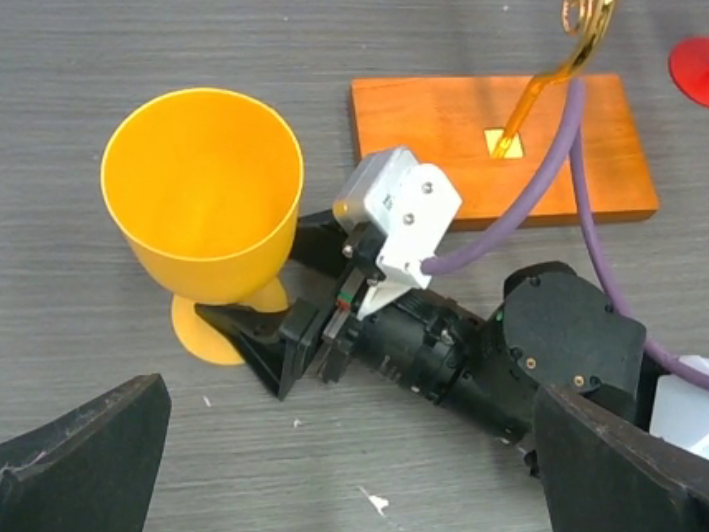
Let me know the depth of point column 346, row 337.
Around 12.9in.
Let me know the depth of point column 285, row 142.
Around 11.6in.
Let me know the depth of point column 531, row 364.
Around 11.1in.
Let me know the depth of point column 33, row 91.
Around 18.8in.
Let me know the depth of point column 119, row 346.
Around 16.0in.
